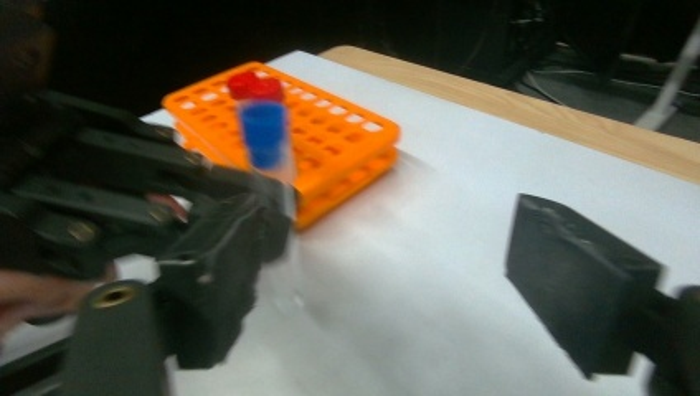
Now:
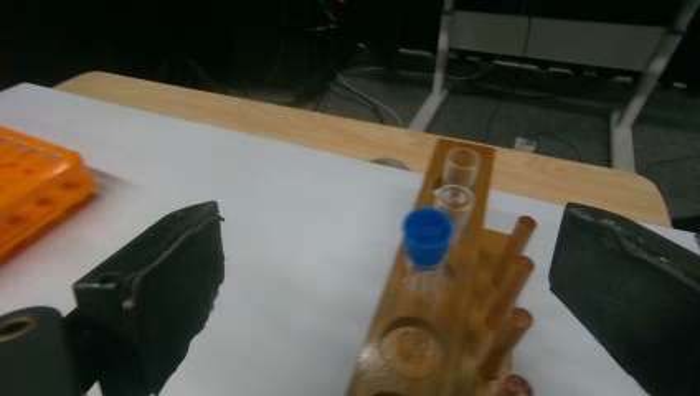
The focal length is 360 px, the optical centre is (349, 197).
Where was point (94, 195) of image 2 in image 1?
[391, 168]
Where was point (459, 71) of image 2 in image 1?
[695, 86]
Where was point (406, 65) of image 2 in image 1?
[617, 71]
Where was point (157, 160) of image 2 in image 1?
[442, 144]
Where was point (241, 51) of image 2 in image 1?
[438, 39]
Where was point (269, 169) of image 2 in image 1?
[579, 177]
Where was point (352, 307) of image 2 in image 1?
out of view
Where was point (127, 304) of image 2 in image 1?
on the gripper
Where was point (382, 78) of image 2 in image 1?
[582, 83]
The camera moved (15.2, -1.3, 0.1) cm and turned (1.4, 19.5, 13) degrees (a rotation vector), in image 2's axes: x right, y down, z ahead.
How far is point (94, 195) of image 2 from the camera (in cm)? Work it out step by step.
Same point in image 1: (391, 168)
Lens distortion: small
With the camera's turn undone = (391, 168) rotated by (-1.4, -19.5, -13) degrees = (261, 182)
Shift in x = 261 − 94 = 167 px
Pixels from centre = 261 − 349 = -88 px
Depth = (focal length × move right − pixels from centre × move ahead) ÷ shift = (360 × 15.2 − (-88) × 0.1) ÷ 167 = (5472 − (-8.8)) ÷ 167 = 5480.8 ÷ 167 = 32.8 cm
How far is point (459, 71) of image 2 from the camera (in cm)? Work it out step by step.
Same point in image 1: (695, 86)
Lens distortion: small
With the camera's turn undone = (695, 86) rotated by (-1.4, -19.5, -13) degrees = (488, 69)
Shift in x = 488 − 459 = 29 px
Pixels from centre = 488 − 349 = 139 px
Depth = (focal length × move right − pixels from centre × move ahead) ÷ shift = (360 × 15.2 − 139 × 0.1) ÷ 29 = (5472 − 13.9) ÷ 29 = 5458.1 ÷ 29 = 188.2 cm
